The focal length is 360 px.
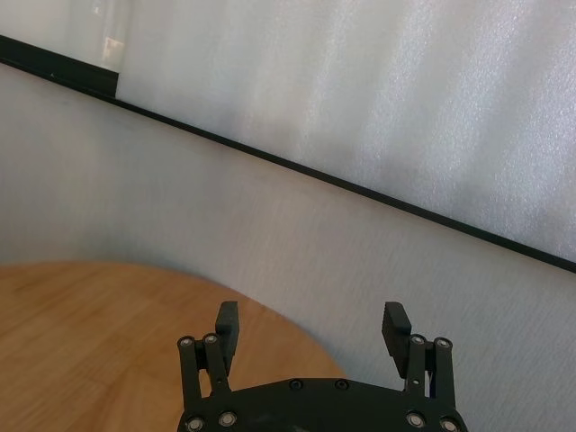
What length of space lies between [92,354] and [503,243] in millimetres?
498

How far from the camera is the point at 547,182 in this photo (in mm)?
407

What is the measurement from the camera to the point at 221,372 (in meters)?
0.126

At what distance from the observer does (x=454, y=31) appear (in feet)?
1.395

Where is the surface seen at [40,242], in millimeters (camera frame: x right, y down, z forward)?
(-581, 58, 824)

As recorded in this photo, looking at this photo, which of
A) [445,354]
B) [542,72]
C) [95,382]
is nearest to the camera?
[445,354]

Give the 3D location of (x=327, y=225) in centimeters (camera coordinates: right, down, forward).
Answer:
(6.0, 1.1, 54.2)

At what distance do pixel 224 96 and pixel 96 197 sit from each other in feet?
1.214

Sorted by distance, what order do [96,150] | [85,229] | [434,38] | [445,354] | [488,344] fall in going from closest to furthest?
[445,354] < [434,38] < [488,344] < [96,150] < [85,229]

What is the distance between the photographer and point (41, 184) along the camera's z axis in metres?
0.787

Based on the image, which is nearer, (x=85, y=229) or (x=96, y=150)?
(x=96, y=150)

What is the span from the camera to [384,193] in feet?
1.593

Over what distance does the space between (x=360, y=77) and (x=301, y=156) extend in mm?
133

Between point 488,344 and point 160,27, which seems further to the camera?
point 160,27

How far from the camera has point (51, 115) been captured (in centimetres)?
73.7

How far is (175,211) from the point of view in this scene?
2.146 ft

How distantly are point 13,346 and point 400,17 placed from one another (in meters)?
0.589

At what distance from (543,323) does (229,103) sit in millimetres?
534

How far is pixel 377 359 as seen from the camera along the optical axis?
539mm

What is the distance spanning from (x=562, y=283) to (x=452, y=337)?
0.151 meters

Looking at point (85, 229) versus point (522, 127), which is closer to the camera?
point (522, 127)

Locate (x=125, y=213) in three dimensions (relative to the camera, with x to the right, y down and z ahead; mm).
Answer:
(-324, -8, 705)

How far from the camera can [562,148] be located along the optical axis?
0.397 metres
